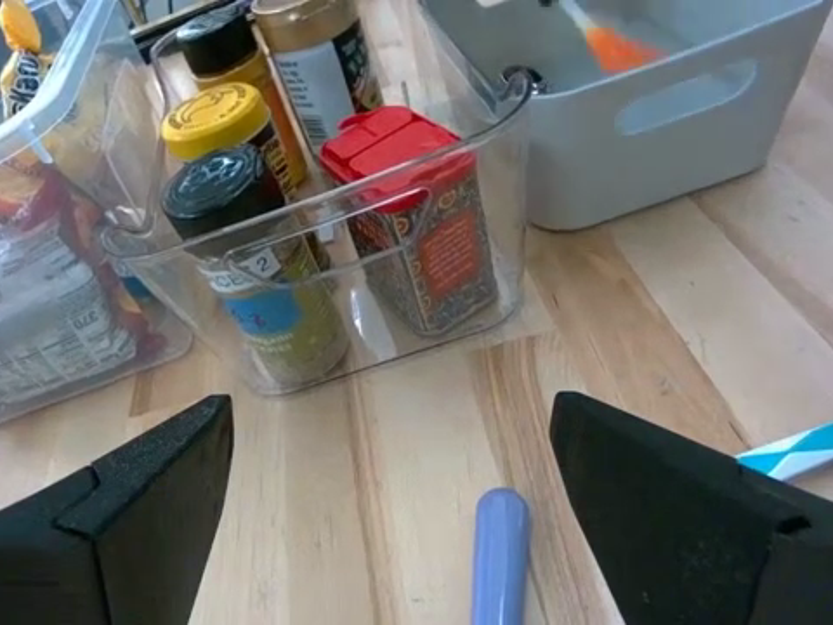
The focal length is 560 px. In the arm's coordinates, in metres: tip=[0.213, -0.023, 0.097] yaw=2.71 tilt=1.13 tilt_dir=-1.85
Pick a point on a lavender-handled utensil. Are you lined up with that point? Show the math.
Lavender-handled utensil: pixel (500, 554)
Spot straight below the gripper: (471, 591)
Gap right in the image ≈ 0.011 m
Gap up in the image ≈ 0.009 m
Image right, in the arm's axes = (cos(yaw), sin(yaw)) = (cos(2.71), sin(2.71)) = (-0.908, 0.418)
Image up, in the arm's axes = (-sin(yaw), cos(yaw)) = (-0.418, -0.908)
Move = gap right × image right + gap up × image up = 0.011 × (-0.908, 0.418) + 0.009 × (-0.418, -0.908) = (-0.014, -0.004) m
New position = tip + move = (0.213, -0.023) + (-0.014, -0.004) = (0.199, -0.027) m
Length of the move = √((-0.014)² + (-0.004)²) = 0.015 m
Lined up (within 0.02 m)? 0.015 < 0.02, so yes
